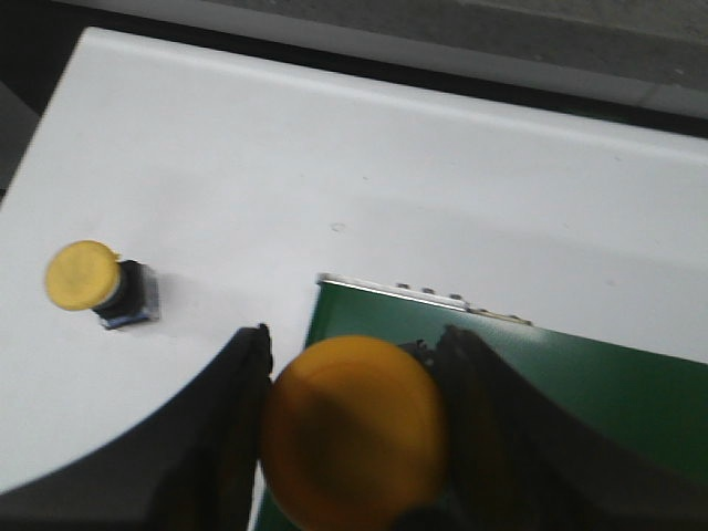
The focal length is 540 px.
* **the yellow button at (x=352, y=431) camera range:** 11 centimetres
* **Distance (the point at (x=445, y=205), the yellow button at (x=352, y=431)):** 27 centimetres
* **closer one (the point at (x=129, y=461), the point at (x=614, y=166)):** The point at (x=129, y=461)
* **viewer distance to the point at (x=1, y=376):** 34 centimetres
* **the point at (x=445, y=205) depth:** 37 centimetres
